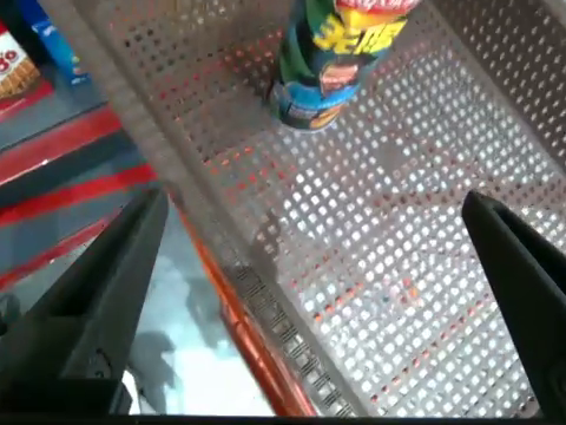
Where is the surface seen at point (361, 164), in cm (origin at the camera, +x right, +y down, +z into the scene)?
(6.9, -4.2, 34.3)

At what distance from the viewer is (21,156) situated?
0.545 metres

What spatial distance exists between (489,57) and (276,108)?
221mm

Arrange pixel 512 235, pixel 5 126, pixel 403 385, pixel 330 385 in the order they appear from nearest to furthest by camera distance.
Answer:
pixel 512 235 → pixel 330 385 → pixel 403 385 → pixel 5 126

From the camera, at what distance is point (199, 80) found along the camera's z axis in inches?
12.85

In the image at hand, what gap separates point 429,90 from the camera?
14.55 inches

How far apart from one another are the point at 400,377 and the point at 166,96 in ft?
0.976

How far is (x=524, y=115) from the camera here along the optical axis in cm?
37.6

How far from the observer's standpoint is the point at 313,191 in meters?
0.329

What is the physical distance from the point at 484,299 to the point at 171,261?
0.819m

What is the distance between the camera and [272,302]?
242 mm

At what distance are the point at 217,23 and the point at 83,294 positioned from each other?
1.037 ft

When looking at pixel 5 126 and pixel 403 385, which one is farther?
pixel 5 126

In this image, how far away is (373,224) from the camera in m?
0.334

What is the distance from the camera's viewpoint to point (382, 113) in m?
0.355

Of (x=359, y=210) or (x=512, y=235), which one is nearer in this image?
(x=512, y=235)

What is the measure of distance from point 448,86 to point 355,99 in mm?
100

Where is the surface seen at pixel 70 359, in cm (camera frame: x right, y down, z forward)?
(-3.6, 2.5, 6.6)

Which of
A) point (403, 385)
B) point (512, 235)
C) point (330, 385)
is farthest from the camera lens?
point (403, 385)

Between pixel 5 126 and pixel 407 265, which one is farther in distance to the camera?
pixel 5 126

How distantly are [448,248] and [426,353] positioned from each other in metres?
0.093

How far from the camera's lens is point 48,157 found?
1.821ft

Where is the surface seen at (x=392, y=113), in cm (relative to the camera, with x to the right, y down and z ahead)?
(10.1, -9.1, 35.7)
